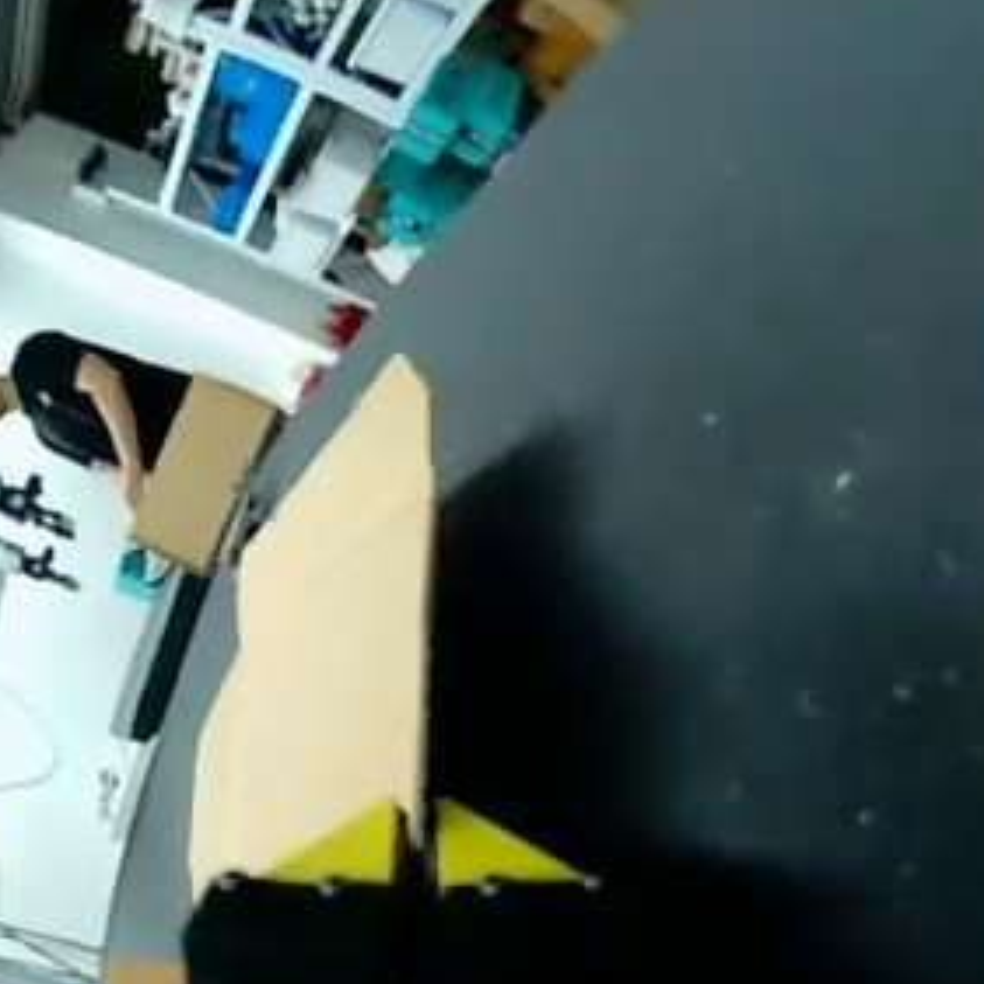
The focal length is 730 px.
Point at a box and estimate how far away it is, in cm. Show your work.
Position in the image: (225, 421)
Edges: (166, 556), (238, 389)
Size in pixels = sqrt((238 - 166)^2 + (556 - 389)^2) = 182 px
True size: about 34.2 cm
Depth = focal length * true size / size in pixels = 730 * 34.2 / 182 = 137.2 cm
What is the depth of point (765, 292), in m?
0.13
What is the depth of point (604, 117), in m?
0.26
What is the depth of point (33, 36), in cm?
269.8
